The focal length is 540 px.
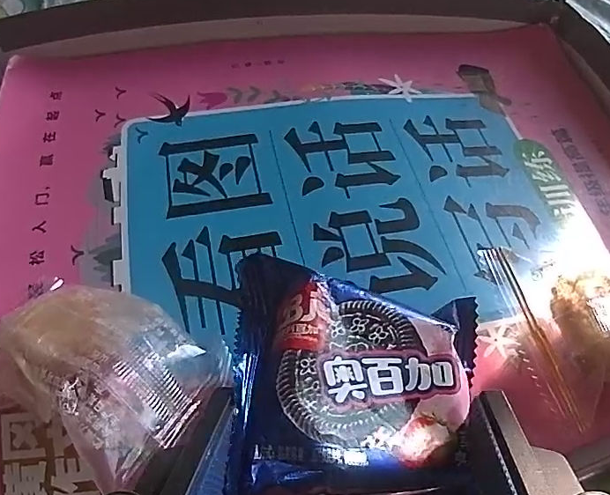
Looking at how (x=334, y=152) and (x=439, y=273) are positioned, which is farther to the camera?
(x=334, y=152)

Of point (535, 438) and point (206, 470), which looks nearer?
point (206, 470)

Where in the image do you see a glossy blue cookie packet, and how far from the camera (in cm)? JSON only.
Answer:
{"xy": [353, 386], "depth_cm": 11.8}

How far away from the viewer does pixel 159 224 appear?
0.185 m

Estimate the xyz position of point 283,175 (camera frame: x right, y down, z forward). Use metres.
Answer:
(-0.008, -0.027, 0.201)

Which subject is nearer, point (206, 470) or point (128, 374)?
point (206, 470)

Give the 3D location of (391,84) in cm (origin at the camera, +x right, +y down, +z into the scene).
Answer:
(3.9, -7.5, 24.0)

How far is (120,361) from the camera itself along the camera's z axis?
118 mm

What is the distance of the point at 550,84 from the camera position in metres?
0.251

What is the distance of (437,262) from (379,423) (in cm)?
8.3

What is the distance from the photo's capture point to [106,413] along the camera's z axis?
111 mm

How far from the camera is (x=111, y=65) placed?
23.0 centimetres

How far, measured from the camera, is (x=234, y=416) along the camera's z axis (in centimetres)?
10.7

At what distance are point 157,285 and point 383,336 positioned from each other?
7.9 cm

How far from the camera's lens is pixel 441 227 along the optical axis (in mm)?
193

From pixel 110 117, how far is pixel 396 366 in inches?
6.25

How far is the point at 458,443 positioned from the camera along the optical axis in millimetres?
116

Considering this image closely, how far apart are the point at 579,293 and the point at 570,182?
0.276 ft
